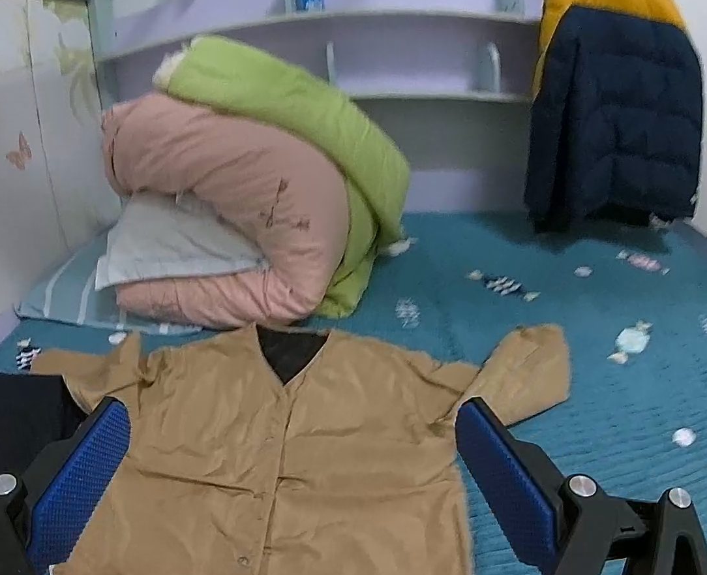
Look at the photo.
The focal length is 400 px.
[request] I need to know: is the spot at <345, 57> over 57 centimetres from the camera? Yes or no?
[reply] Yes.
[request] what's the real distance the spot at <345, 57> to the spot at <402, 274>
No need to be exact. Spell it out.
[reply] Sixty-six centimetres.
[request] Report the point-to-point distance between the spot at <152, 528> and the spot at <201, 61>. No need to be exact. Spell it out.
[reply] Eighty-two centimetres.
